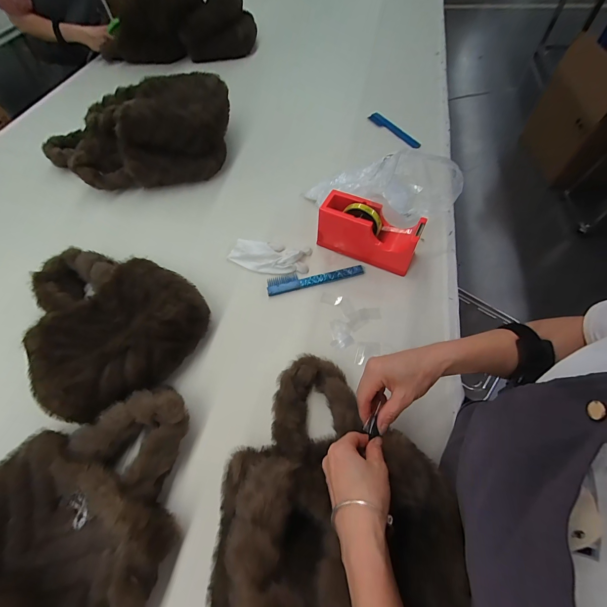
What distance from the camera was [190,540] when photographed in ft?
1.352

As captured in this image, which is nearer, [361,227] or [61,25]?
[361,227]

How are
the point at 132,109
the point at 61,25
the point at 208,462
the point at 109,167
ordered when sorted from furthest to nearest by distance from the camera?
the point at 61,25, the point at 109,167, the point at 132,109, the point at 208,462

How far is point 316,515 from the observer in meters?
0.335

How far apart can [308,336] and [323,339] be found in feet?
0.093

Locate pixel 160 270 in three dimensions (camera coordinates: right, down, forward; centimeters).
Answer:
(-27.8, -6.4, 57.5)

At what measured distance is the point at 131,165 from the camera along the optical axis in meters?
0.699

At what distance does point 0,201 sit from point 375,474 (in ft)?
3.707

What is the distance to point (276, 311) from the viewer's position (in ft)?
1.902

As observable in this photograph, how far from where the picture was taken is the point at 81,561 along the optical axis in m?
0.359

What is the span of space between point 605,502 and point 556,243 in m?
1.935

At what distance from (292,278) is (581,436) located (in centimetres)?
48.5

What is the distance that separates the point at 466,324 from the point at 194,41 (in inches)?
51.56

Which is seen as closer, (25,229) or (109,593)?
(109,593)

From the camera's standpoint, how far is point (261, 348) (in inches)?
22.22

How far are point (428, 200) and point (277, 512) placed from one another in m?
0.641

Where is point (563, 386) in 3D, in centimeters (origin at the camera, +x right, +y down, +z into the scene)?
(19.0, 6.0, 21.5)

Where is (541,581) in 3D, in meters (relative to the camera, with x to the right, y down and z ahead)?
(0.128, 0.149, 0.158)

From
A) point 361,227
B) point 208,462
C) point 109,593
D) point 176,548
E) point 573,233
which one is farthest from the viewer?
point 573,233

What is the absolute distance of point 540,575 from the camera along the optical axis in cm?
16.0

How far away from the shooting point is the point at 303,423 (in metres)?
0.452

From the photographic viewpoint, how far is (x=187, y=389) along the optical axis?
20.89 inches

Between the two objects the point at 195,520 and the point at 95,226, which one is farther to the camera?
the point at 95,226
